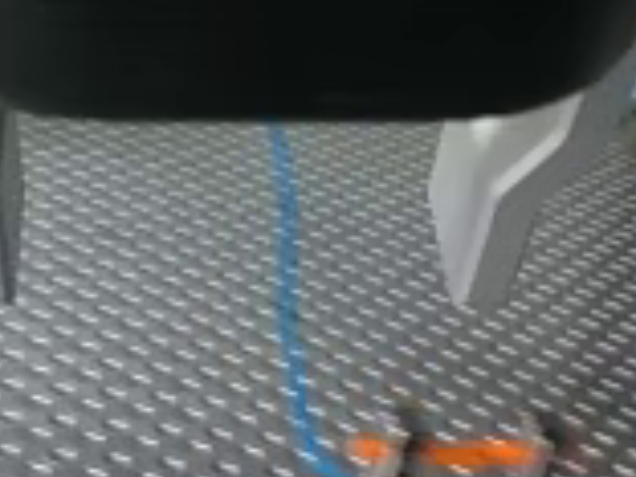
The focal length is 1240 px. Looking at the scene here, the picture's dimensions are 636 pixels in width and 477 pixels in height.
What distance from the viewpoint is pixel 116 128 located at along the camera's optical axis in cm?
69.6

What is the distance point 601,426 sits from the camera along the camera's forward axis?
534mm

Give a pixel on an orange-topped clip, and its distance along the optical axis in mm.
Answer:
[454, 450], 494 mm

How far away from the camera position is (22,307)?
1.686ft

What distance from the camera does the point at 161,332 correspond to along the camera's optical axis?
521 millimetres

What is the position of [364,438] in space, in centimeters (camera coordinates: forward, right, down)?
(48.8, 1.8, 7.7)

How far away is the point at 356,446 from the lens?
0.48 meters

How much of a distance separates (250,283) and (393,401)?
97mm

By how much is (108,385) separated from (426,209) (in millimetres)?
261

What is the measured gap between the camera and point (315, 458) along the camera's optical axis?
470 millimetres

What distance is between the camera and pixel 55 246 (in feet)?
1.85

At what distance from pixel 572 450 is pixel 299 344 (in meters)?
0.12

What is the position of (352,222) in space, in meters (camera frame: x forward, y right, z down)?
(0.654, 0.018, -0.009)

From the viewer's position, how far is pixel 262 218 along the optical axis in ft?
2.08

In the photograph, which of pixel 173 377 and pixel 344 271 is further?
pixel 344 271

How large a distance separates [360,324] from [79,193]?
0.16 m
